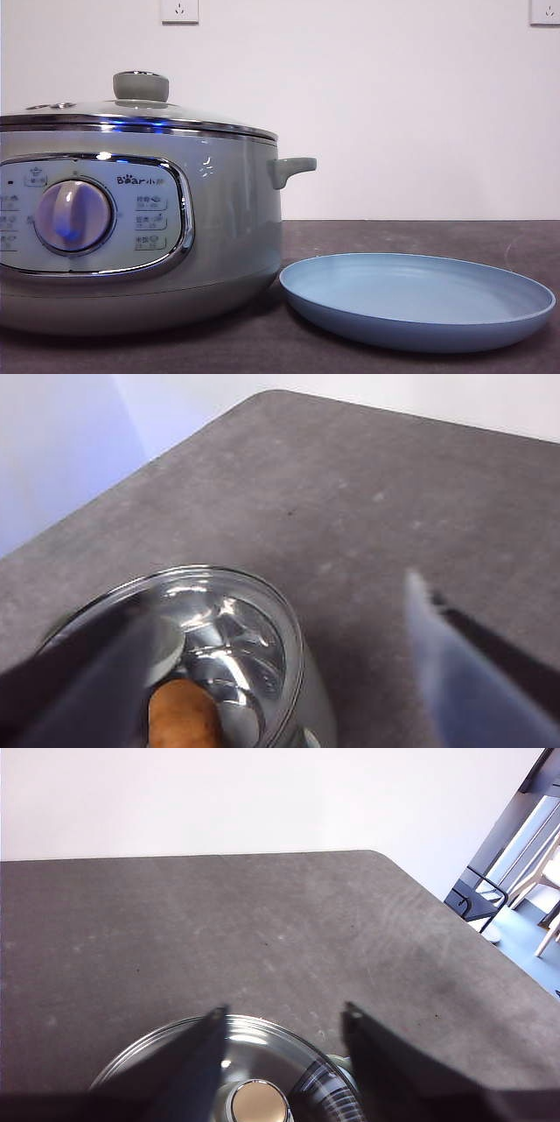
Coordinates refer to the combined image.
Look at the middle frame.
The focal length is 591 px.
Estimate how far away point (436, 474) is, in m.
0.789
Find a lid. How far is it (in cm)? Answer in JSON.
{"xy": [230, 633], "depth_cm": 53.5}
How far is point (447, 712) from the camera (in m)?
0.109
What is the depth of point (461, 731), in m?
0.104
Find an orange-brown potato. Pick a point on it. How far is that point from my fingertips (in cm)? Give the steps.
Where the fingertips would meet: pixel (286, 601), depth ~ 13.4 cm
Orange-brown potato: pixel (184, 738), depth ~ 44.0 cm
Ahead = object depth - fingertip depth = 44.0 - 13.4 = 30.6 cm
Right of the fingertips ~ -7.5 cm
Down from the fingertips ~ 16.0 cm
Distance = sqrt(ahead**2 + right**2 + down**2) = sqrt(30.6**2 + (-7.5)**2 + 16.0**2) = 35.3 cm
